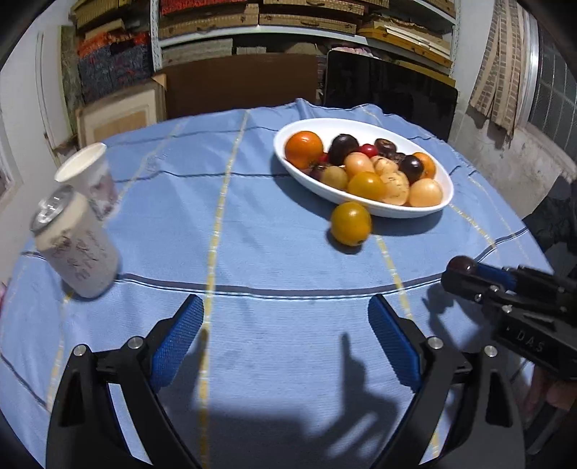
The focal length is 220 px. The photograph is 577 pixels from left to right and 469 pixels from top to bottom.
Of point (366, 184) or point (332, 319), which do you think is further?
point (366, 184)

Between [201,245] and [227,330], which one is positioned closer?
[227,330]

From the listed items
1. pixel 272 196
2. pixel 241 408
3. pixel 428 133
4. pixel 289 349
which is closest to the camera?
pixel 241 408

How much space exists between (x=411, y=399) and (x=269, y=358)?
109mm

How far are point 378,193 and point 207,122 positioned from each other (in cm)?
40.2

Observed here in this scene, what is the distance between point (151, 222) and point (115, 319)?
0.113 metres

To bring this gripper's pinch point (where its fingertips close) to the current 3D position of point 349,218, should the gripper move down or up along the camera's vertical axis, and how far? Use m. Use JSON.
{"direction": "up", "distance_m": 0.051}

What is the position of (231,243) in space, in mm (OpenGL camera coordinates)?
(-48, -5, -196)

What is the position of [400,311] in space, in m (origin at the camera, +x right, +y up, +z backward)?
(0.094, -0.060, -0.155)

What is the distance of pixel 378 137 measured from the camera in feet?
1.137

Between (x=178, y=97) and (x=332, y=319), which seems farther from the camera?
(x=178, y=97)

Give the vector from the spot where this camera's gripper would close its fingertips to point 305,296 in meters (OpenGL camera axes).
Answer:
(0.016, -0.010, -0.034)

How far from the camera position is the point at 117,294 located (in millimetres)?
151

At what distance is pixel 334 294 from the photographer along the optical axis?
6.56 inches

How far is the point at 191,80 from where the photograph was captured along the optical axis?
88.1 cm

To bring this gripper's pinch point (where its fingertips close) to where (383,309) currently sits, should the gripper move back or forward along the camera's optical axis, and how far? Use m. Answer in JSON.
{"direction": "back", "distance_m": 0.036}

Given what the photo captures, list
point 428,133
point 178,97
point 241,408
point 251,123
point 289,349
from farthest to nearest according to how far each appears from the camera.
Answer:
point 178,97
point 428,133
point 251,123
point 289,349
point 241,408

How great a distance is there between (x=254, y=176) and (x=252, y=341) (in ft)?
0.662

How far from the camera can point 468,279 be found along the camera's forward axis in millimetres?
117

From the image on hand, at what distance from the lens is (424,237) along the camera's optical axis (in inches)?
8.39

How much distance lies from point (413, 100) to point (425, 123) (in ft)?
0.665

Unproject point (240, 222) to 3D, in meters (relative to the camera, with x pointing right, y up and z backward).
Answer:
(-0.044, 0.015, -0.215)

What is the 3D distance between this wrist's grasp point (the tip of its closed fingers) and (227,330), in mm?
52

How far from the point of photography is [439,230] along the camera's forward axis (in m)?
0.222

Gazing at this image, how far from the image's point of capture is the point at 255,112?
450mm

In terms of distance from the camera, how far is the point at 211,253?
18.7 cm

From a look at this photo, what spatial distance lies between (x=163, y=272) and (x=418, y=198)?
265 mm
